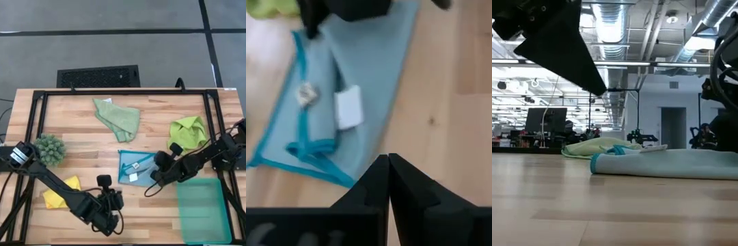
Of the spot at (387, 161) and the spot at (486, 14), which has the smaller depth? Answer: The spot at (387, 161)
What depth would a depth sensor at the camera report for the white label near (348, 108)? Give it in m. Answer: 0.222 m
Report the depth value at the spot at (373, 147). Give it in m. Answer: 0.207 m
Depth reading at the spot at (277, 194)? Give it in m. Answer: 0.234 m
